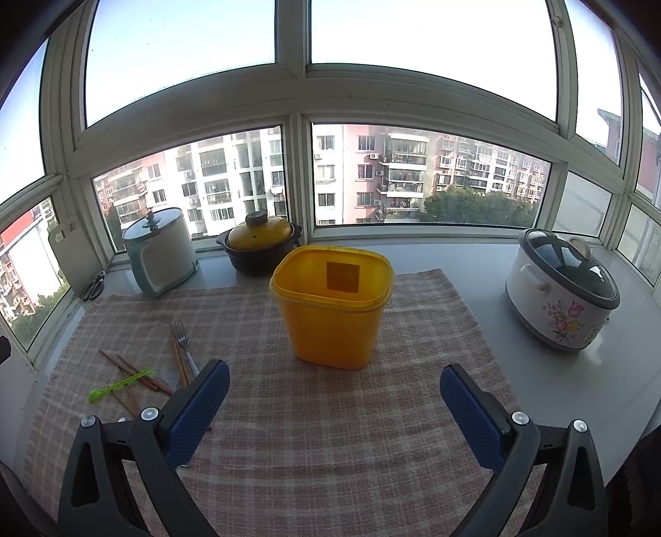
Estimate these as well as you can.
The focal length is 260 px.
Input: Would pulling the white flowered rice cooker to the right bring it closer to the centre of the photo?
Output: No.
Input: Splitting the image down the middle, would the left piece hold more or less of the white flowered rice cooker than the right piece?
Output: Less.
